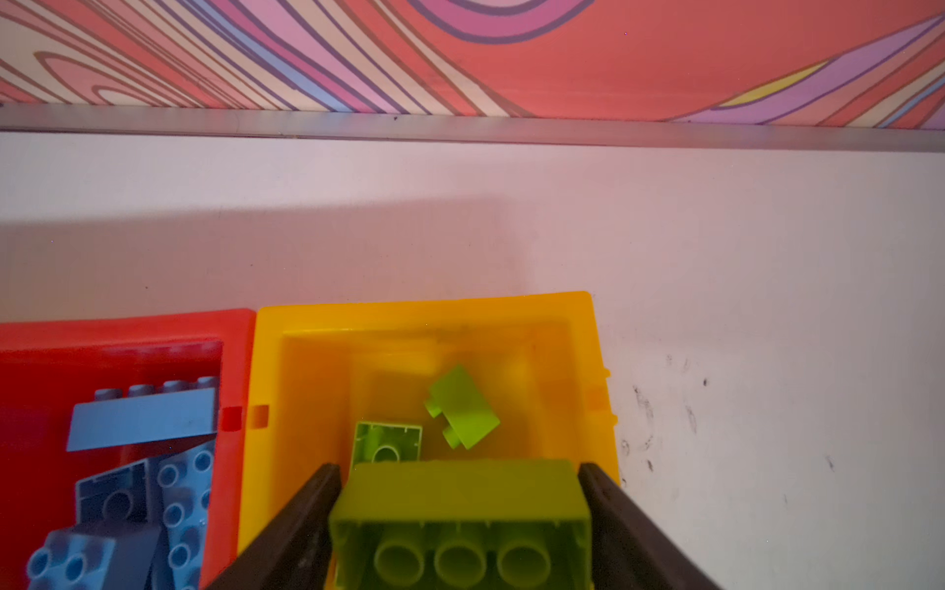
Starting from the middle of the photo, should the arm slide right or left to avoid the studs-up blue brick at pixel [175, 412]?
right
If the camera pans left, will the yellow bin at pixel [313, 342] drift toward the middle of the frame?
yes
